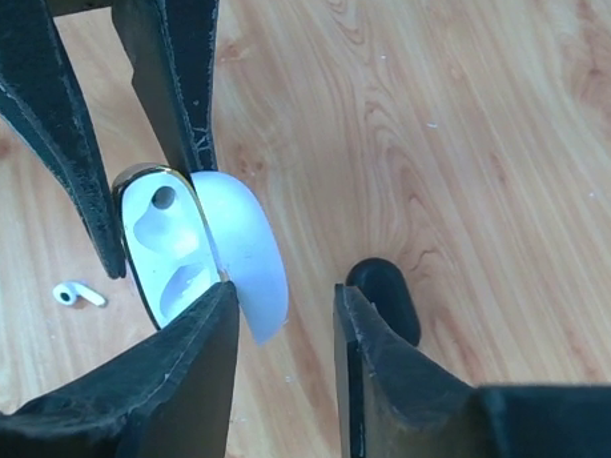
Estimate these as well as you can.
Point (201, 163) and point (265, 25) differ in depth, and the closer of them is point (201, 163).
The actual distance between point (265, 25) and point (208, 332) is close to 37 cm.
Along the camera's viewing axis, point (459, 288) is 39 cm out.
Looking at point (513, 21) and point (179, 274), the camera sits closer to point (179, 274).
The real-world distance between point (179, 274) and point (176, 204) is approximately 2 cm.
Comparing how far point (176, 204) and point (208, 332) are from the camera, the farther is point (176, 204).
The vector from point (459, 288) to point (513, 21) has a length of 22 cm.
